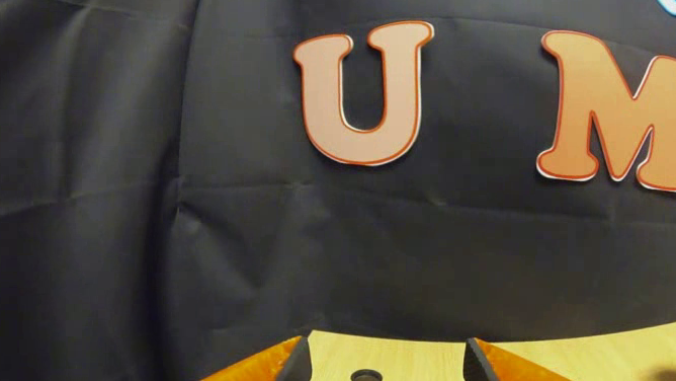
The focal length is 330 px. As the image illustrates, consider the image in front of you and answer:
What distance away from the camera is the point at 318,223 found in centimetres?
53.1

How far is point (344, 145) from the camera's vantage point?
1.674ft

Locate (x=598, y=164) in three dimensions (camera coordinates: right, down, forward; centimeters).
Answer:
(40.4, -5.2, 38.6)

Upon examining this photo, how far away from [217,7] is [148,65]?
0.625 ft

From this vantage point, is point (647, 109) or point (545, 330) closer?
point (647, 109)

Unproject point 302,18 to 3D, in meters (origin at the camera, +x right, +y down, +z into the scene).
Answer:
(-0.078, -0.353, 0.512)

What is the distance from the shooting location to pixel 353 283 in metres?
0.539

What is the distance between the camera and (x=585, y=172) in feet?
1.303

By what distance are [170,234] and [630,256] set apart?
811 millimetres

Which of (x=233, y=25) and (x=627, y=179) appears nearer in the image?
(x=627, y=179)

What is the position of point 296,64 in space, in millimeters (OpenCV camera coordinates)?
(-78, -244, 515)

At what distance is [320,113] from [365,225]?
0.218 metres

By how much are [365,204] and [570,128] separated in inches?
14.11

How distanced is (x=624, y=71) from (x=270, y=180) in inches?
25.61

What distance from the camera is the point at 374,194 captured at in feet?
1.641

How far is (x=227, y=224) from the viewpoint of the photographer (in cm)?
53.2

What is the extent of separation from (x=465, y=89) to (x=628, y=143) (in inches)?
11.80

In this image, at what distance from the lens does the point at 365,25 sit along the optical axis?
1.548 ft

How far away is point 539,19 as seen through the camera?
1.260ft

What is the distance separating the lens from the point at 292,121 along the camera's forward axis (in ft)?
1.735
